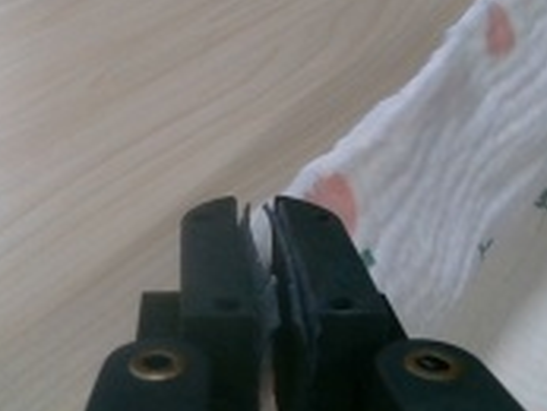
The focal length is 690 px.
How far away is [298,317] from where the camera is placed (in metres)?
0.083

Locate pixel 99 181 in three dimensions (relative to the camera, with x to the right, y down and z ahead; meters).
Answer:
(-0.080, -0.011, 0.308)

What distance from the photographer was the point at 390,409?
0.216 ft

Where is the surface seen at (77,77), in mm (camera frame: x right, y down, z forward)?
(-107, -70, 364)

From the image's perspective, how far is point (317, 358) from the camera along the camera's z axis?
7.6cm

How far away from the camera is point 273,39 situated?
0.417 metres

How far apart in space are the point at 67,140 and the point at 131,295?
0.100m

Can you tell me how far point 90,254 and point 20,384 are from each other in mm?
64

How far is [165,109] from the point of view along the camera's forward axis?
0.353 m

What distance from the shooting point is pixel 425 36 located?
44.4 centimetres

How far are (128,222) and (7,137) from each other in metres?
0.082

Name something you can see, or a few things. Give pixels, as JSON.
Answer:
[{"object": "cloth", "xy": [501, 131]}]

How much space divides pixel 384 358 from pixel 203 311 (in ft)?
0.065

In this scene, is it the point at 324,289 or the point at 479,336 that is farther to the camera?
the point at 479,336

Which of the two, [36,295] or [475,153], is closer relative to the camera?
[475,153]

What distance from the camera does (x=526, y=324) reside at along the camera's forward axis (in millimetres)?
280

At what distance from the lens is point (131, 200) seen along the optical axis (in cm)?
30.2

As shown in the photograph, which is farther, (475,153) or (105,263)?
(105,263)
